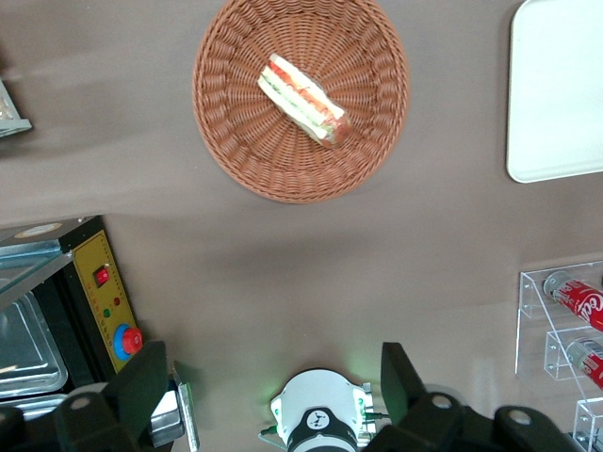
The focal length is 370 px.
Say the depth of the sandwich at 304,97. Give it in centimeters. Roughly is fine. Tell me briefly.
=> I'd say 45 cm.
What's the camera's distance to the basket at 244,161 (centimeters)? Roughly is fine. Tell me briefly.
=> 55 cm, roughly.
What distance is the spot at 401,190 from the camera at (centimeters)? Roughly is fine. Tell me briefly.
=> Approximately 60 cm.
How far away from the viewer does the spot at 465,90 sit (centimeters)? Roughly is fine. Tell me briefly.
=> It's roughly 55 cm from the lens.
